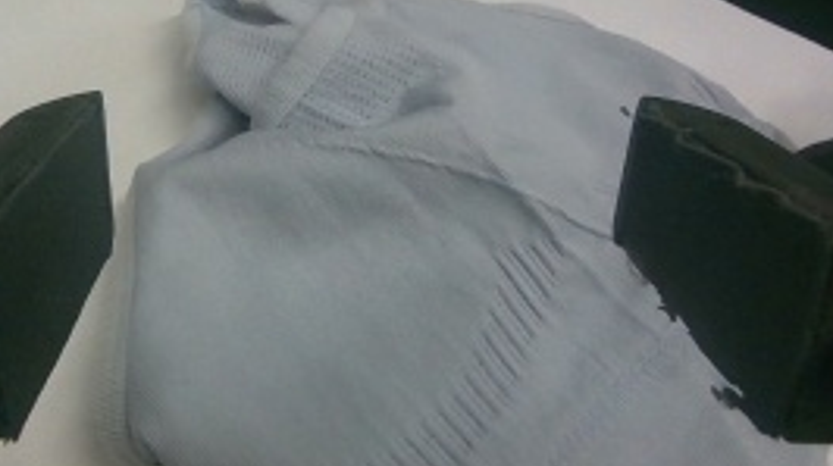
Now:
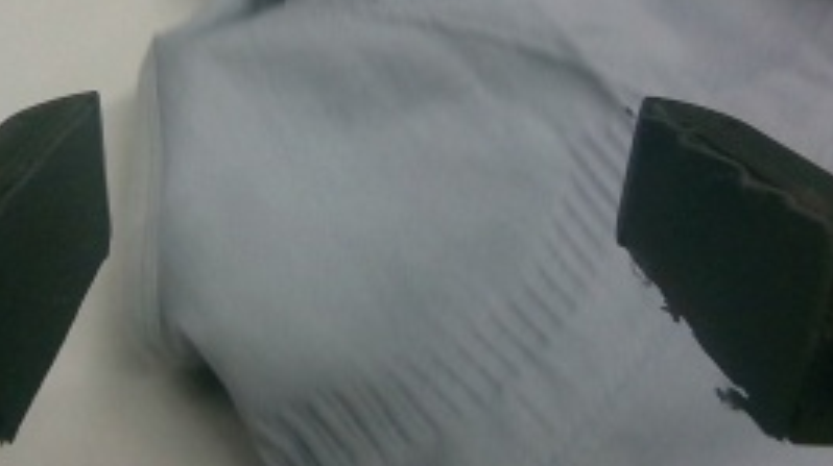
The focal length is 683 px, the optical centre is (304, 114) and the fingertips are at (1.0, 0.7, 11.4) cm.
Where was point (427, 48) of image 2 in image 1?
[368, 173]
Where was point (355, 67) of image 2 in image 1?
[304, 192]
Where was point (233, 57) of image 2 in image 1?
[197, 185]
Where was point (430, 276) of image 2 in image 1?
[370, 385]
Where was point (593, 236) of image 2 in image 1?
[515, 342]
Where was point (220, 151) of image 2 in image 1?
[185, 272]
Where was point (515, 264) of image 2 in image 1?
[445, 372]
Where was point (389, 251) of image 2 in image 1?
[334, 362]
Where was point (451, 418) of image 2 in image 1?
out of view
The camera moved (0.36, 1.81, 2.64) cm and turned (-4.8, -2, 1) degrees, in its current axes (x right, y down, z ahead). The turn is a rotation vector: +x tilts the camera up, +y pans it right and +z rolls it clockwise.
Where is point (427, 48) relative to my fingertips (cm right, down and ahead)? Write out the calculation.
Match in image 1: (368, 173)
Lens distortion: small
Corrected for the turn = (368, 173) rotated by (4.8, 2, -1) degrees = (392, 114)
Shift in y = 114 − 48 = 66 px
Pixels from centre = 114 − 114 = 0 px
Depth = (focal length × move down − pixels from centre × move ahead) / shift = (683 × 1.81 − 0 × 2.64) / 66 = (1236.23 − 0) / 66 = 1236.23 / 66 = 18.7 cm
Right of the camera = (x − centre x) × depth / focal length = (427 − 304) × 18.7 / 683 = 3.4 cm
Down from the camera = (y − centre y) × depth / focal length = (48 − 114) × 18.7 / 683 = -1.8 cm
Offset = (right, down, depth) − fingertips = (3.4, -1.8, 18.7) − (1.0, 0.7, 11.4) = (2.4, -2.5, 7.3) cm
Between the fingers? no
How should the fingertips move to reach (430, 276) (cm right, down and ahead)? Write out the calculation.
Match in image 1: (370, 385)
Lens distortion: small
Corrected for the turn = (370, 385) rotated by (4.8, 2, -1) degrees = (396, 320)
Shift in y = 320 − 276 = 44 px
Pixels from centre = 320 − 114 = 206 px
Depth = (focal length × move down − pixels from centre × move ahead) / shift = (683 × 1.81 − 206 × 2.64) / 44 = (1236.23 − 543.84) / 44 = 692.39 / 44 = 15.7 cm
Right of the camera = (x − centre x) × depth / focal length = (430 − 304) × 15.7 / 683 = 2.9 cm
Down from the camera = (y − centre y) × depth / focal length = (276 − 114) × 15.7 / 683 = 3.7 cm
Offset = (right, down, depth) − fingertips = (2.9, 3.7, 15.7) − (1.0, 0.7, 11.4) = (1.9, 3.0, 4.3) cm
Between the fingers? no
